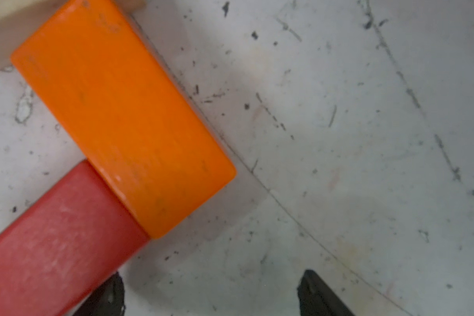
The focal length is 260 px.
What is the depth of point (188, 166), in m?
0.07
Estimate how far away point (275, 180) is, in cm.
10.1
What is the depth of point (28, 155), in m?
0.10
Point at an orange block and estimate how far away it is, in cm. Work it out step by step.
Pixel: (87, 63)
Opposite edges: (79, 145), (168, 76)
Apparent size = sqrt((168 - 79)**2 + (145 - 76)**2) = 113 px
Real size ~ 2.9 cm
Distance from the camera = focal length * real size / apparent size = 260 * 2.9 / 113 = 6.7 cm
